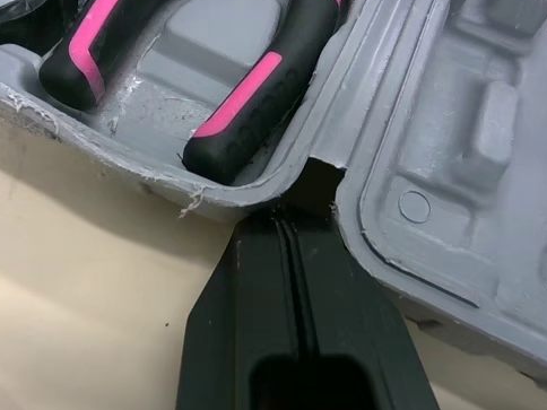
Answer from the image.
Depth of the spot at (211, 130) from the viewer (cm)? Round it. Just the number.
9

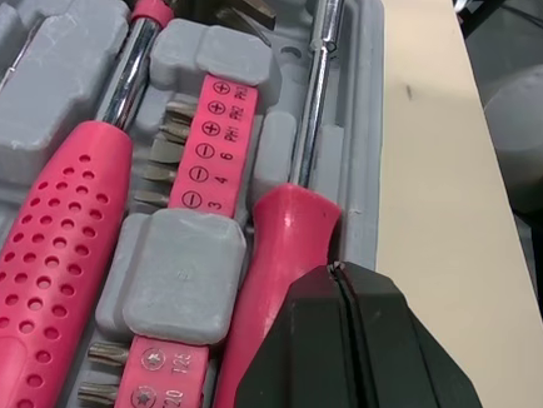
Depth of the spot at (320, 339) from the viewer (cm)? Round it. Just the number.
7

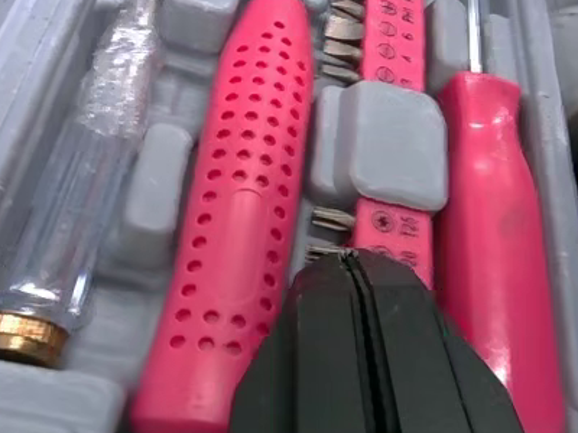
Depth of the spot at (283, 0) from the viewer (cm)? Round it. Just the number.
13

